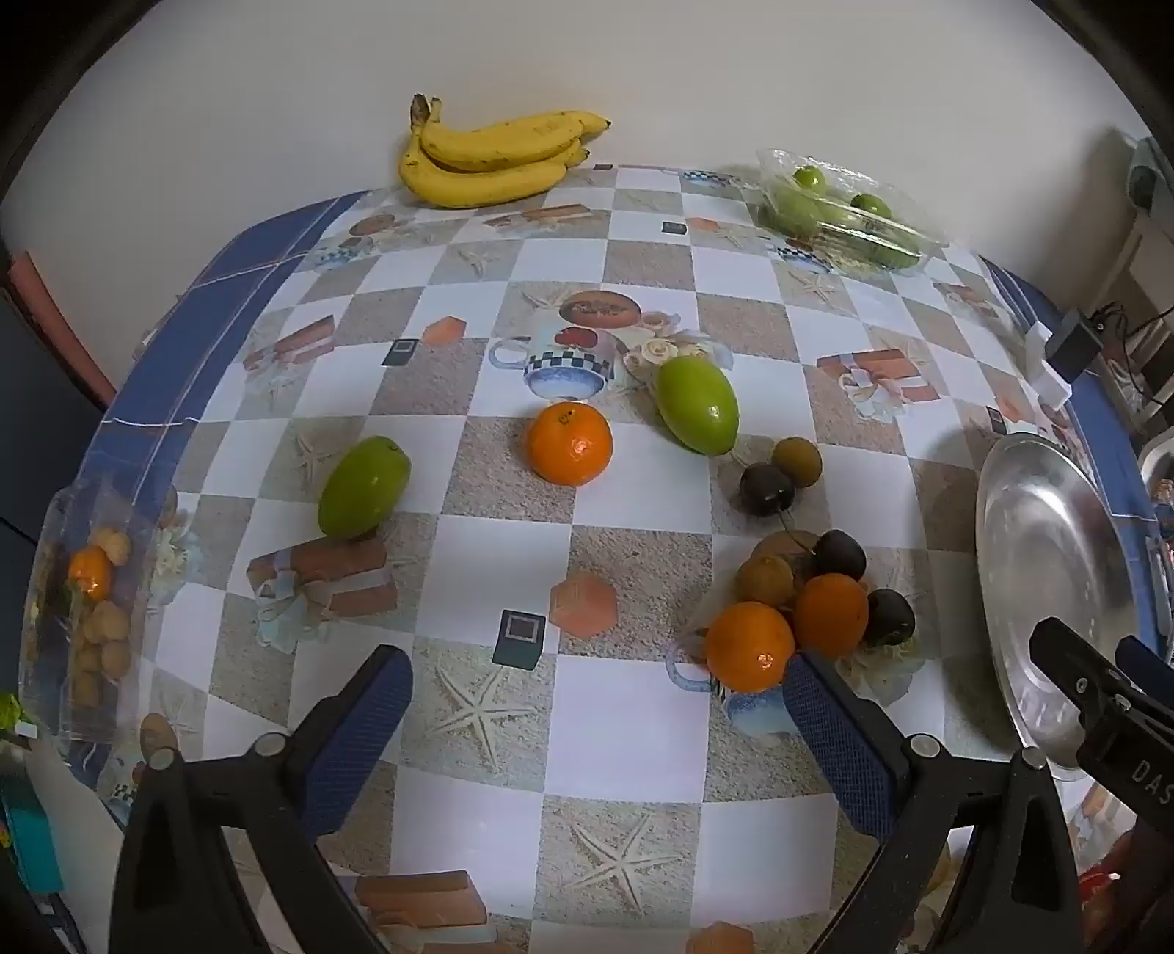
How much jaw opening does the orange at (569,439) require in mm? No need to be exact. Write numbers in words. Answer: Thirty-nine millimetres
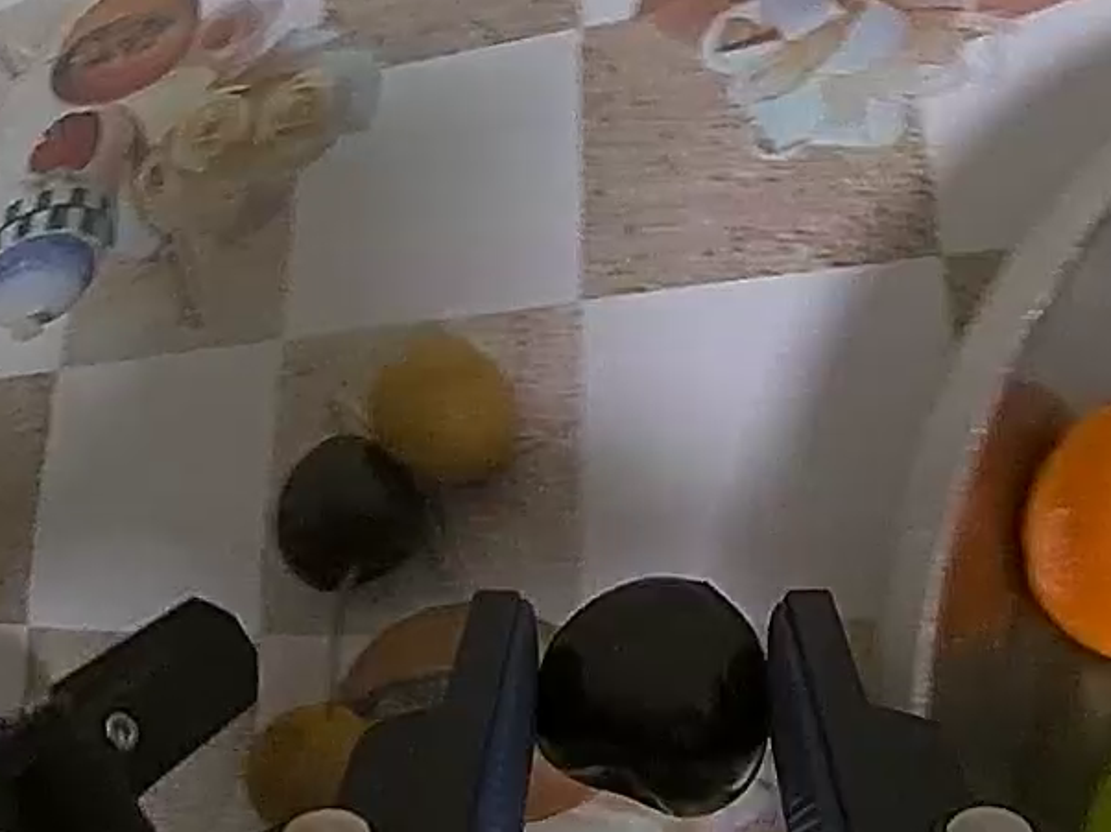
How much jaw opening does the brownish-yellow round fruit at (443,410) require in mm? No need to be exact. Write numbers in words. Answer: Twenty-seven millimetres
